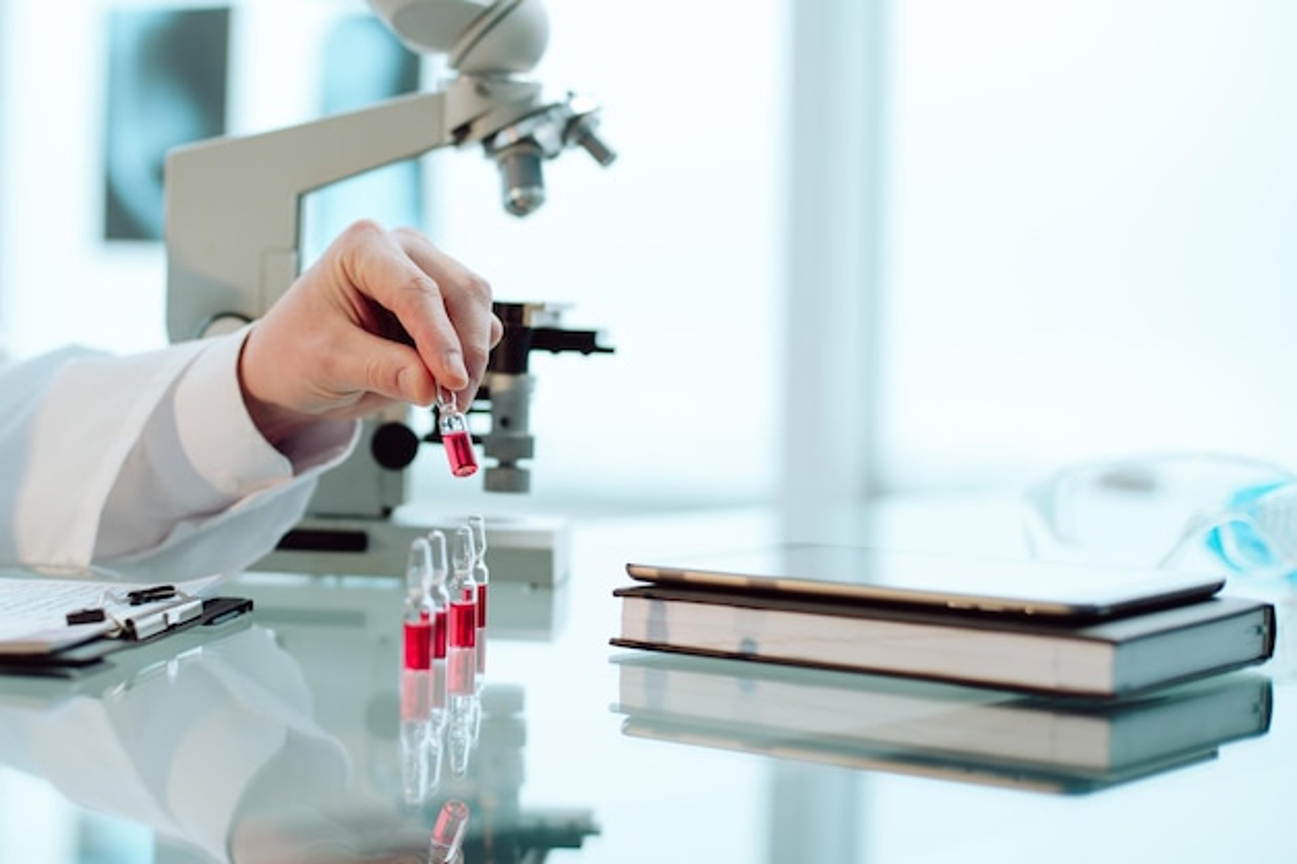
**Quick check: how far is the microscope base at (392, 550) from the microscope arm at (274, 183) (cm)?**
22.6 centimeters

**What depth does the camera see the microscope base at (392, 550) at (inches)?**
49.4 inches

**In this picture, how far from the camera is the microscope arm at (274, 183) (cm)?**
132.9 centimeters

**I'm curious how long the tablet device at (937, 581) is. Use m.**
0.218 meters

